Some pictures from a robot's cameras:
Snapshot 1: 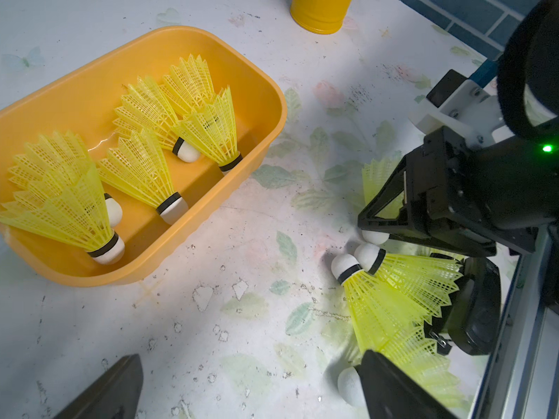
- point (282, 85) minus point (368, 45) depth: -8.5 cm.
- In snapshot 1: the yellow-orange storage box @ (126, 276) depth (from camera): 14.4 cm.
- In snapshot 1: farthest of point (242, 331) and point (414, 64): Point (414, 64).
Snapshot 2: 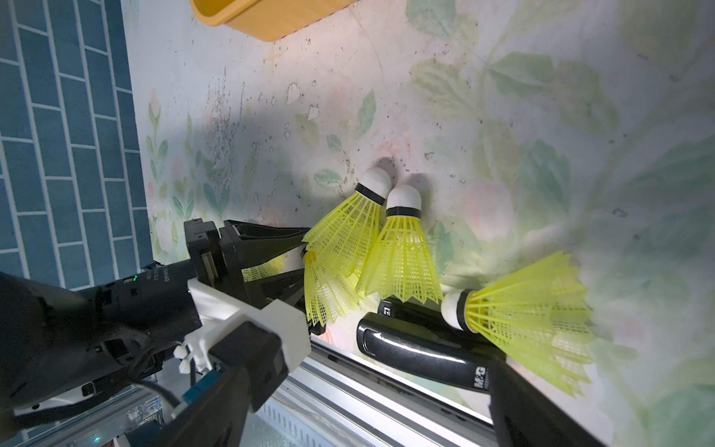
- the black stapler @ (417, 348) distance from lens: 17.5 cm.
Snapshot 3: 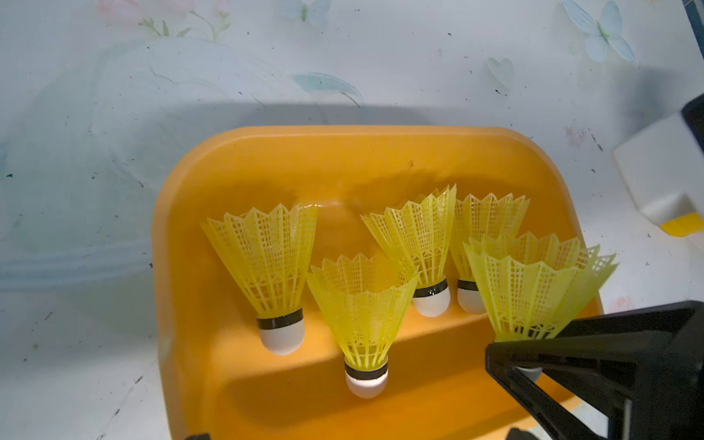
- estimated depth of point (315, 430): 17.5 cm.
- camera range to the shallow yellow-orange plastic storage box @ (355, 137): 17.6 cm.
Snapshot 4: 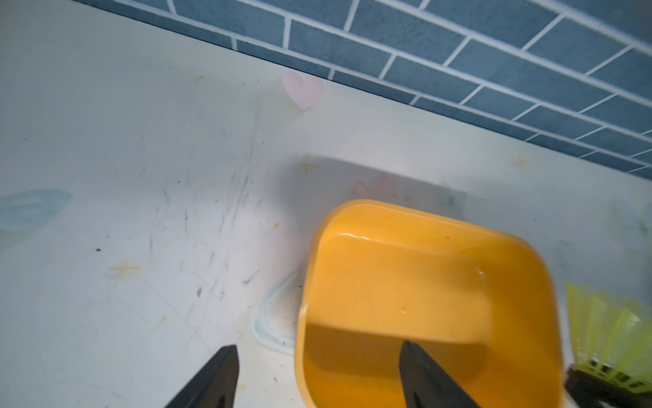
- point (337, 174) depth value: 27.5 cm.
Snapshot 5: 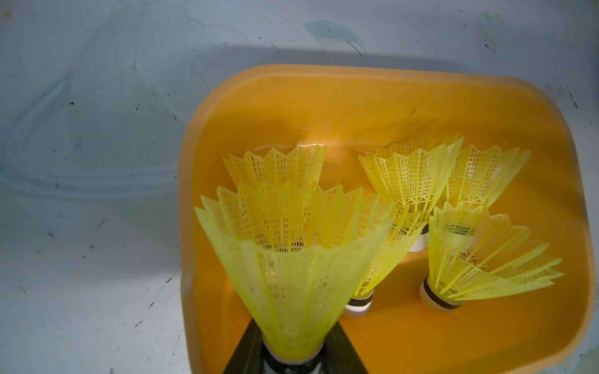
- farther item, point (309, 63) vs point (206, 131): Point (309, 63).
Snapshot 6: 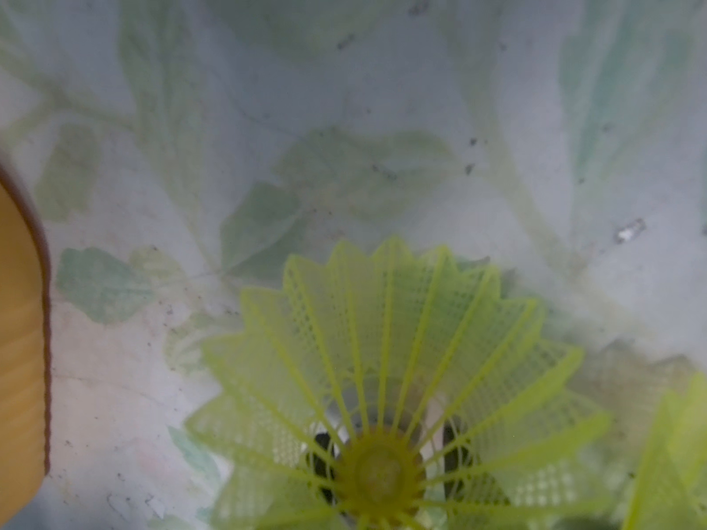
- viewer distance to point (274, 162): 8.4 cm.
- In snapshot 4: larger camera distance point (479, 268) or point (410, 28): Point (479, 268).
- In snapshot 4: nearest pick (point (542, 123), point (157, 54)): Point (157, 54).
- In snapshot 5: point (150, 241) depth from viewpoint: 14.2 cm.
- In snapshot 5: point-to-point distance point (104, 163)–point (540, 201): 30.0 cm.
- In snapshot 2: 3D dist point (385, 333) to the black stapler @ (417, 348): 2.4 cm.
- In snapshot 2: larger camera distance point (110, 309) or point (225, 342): Point (110, 309).
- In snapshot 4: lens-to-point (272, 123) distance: 27.0 cm.
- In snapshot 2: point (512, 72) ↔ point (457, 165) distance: 6.0 cm.
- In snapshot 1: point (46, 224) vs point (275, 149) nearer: Point (46, 224).
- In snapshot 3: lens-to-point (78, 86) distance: 20.6 cm.
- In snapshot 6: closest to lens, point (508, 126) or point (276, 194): Point (508, 126).
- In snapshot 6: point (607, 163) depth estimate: 5.8 cm.
